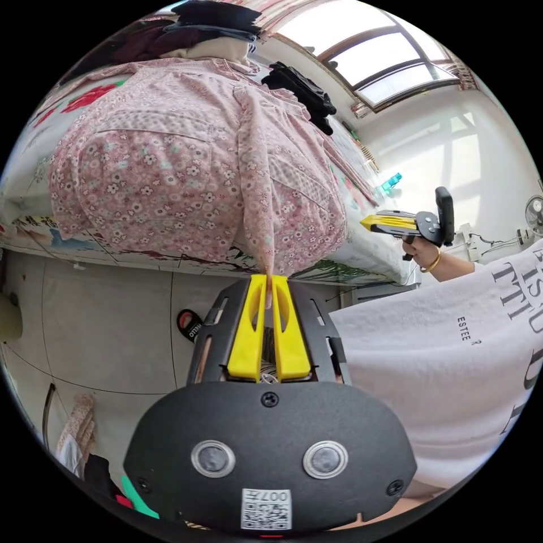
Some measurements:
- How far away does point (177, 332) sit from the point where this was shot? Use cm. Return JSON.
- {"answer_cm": 82.8}
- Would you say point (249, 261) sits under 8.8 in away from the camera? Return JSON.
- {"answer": false}
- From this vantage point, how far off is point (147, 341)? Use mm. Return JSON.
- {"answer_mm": 714}
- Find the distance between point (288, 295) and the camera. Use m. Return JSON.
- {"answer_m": 0.100}
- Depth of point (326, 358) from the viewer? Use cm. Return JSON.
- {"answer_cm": 6.5}
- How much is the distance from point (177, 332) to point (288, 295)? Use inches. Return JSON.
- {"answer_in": 39.5}
